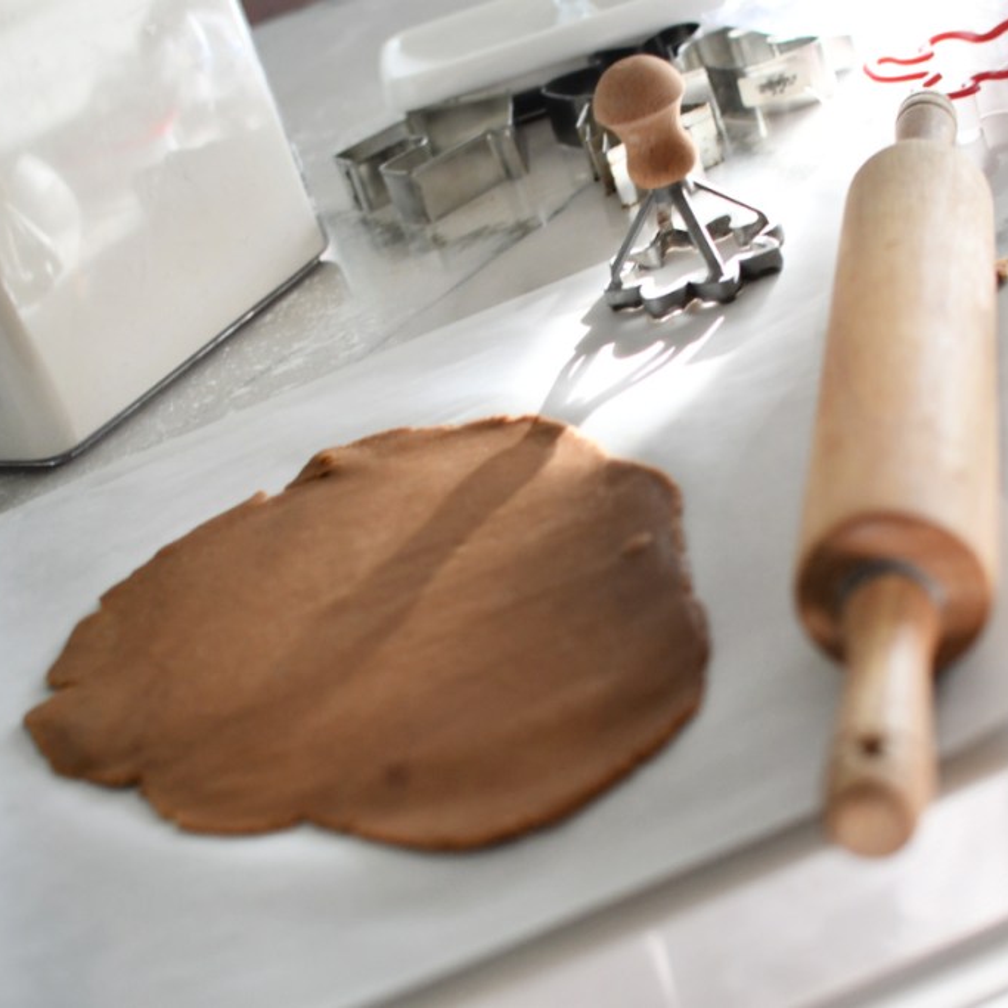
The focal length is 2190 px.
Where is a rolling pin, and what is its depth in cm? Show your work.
Pixel: (903, 467)
Endpoints: (874, 855), (929, 92)
Span in pixels = √((929 − 874)² + (855 − 92)²) = 765 px
Real span ≈ 26.0 cm
Depth = focal length × real span / span in pixels = 2190 × 26.0 / 765 = 74.4 cm
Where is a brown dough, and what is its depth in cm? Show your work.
Pixel: (394, 647)
Endpoints: (31, 726), (685, 580)
Span in pixels = √((685 − 31)² + (726 − 580)²) = 670 px
Real span ≈ 25.9 cm
Depth = focal length × real span / span in pixels = 2190 × 25.9 / 670 = 84.7 cm
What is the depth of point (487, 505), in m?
0.899
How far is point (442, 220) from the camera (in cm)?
121.2
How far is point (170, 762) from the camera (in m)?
0.836
